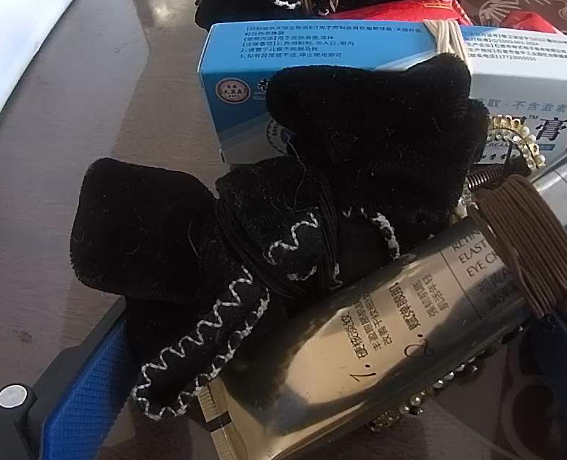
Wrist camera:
<question>How far back from the lens is the point at (1, 9), in centimetres?</question>
<answer>12.9cm.</answer>
<question>what is distance of the point at (361, 151) to the camera
Give it in centimetres.</question>
<answer>8.4cm.</answer>
<question>Determine the additional camera distance of the point at (35, 38) over the point at (518, 136). Give it in centimetres.</question>
<answer>5.7cm.</answer>
<question>How far into the scene is the point at (230, 218), counting from the camera, in centimetres?</question>
<answer>8.6cm.</answer>
<question>Between the point at (221, 321) and the point at (435, 11), which is nearer the lens?</question>
<answer>The point at (221, 321).</answer>
